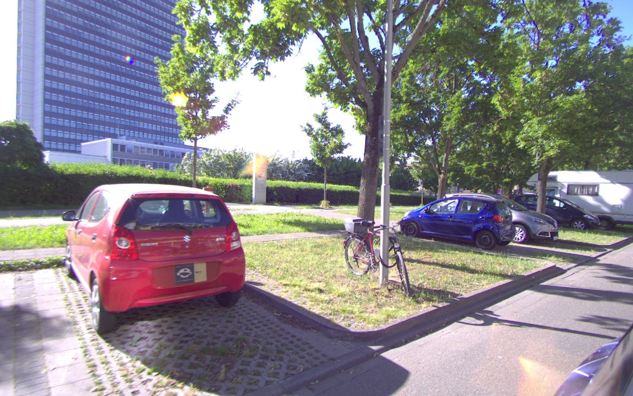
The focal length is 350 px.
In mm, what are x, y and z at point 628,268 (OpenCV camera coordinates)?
(7019, 1524, 8099)

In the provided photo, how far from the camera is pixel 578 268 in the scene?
810cm

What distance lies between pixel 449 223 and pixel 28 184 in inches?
600

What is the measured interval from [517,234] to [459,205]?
2556mm

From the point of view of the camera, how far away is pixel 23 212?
11.1 metres

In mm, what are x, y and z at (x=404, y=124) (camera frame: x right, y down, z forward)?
(4829, -3874, 19313)

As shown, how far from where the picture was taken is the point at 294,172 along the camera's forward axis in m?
55.3

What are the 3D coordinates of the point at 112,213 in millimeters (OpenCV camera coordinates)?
(-2119, 157, 3548)

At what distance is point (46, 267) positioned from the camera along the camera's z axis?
5.49 m

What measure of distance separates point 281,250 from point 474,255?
14.6ft

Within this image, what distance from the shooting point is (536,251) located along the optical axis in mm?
9701

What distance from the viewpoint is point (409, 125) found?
21827 millimetres

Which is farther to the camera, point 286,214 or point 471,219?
point 286,214

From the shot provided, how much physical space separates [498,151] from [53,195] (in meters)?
35.3

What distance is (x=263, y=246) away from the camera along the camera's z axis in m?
7.79

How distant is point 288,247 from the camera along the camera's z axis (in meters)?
8.02

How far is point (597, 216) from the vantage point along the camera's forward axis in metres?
16.9

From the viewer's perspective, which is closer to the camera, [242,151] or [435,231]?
[435,231]

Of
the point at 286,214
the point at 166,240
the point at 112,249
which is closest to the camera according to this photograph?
the point at 112,249

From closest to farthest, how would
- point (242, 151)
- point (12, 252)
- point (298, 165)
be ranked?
point (12, 252) < point (242, 151) < point (298, 165)

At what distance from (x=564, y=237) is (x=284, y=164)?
4272 cm

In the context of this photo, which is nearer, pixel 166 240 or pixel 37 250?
pixel 166 240

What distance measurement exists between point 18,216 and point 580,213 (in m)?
22.3
